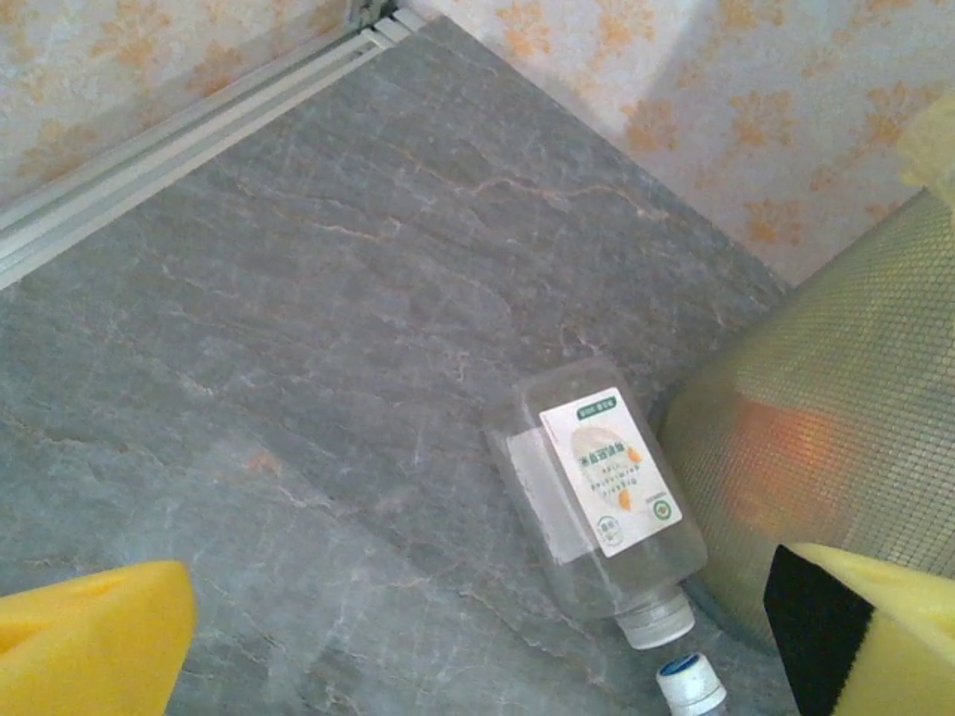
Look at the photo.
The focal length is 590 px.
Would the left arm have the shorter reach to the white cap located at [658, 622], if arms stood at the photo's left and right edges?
No
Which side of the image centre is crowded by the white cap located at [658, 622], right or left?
Right
